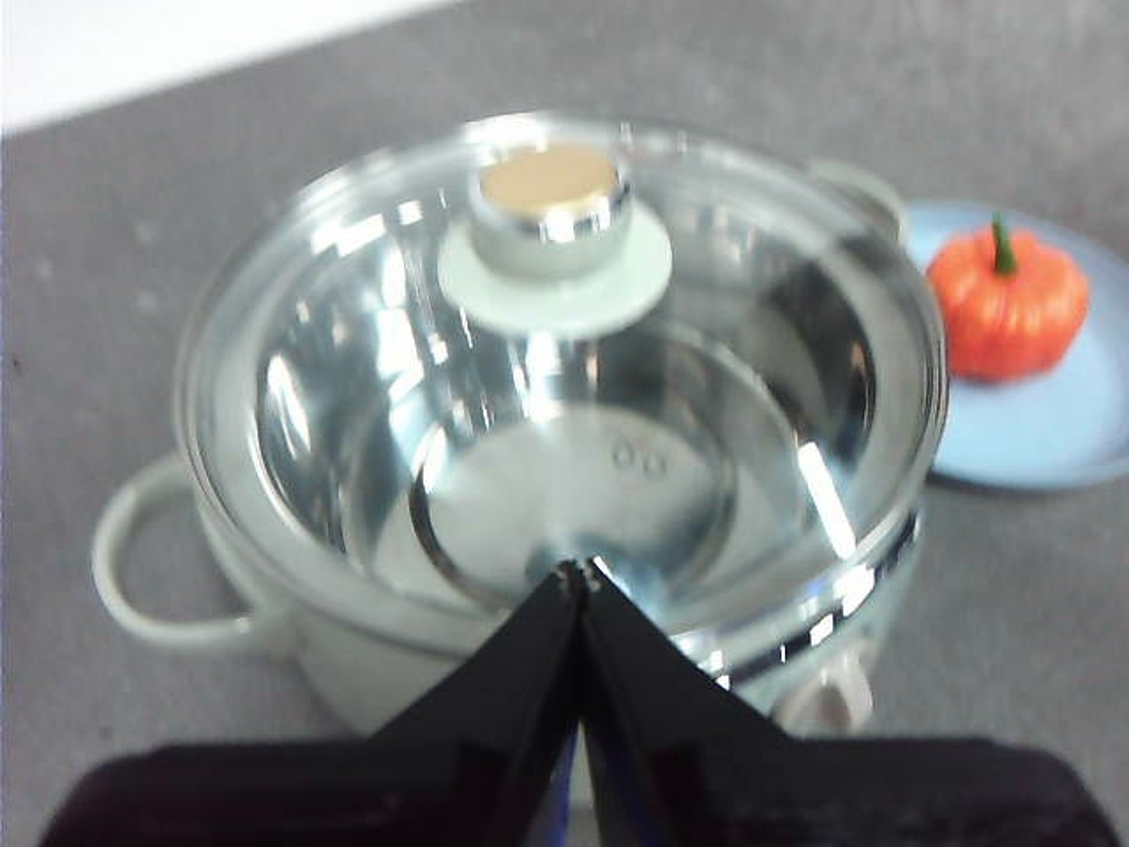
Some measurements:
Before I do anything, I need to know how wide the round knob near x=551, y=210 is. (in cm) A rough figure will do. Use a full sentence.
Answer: A grasp on the round knob near x=551, y=210 requires a jaw opening of about 4 cm.
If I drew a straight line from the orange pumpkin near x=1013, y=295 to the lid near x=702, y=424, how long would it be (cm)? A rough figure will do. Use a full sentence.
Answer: Measured point to point, the orange pumpkin near x=1013, y=295 and the lid near x=702, y=424 are 17 cm apart.
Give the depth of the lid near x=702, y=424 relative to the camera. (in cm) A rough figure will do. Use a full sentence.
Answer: From the viewpoint of this photo, the lid near x=702, y=424 is 35 cm away.
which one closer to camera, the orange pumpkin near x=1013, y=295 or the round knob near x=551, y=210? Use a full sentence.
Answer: Of the orange pumpkin near x=1013, y=295 and the round knob near x=551, y=210, the shallower in depth is the round knob.
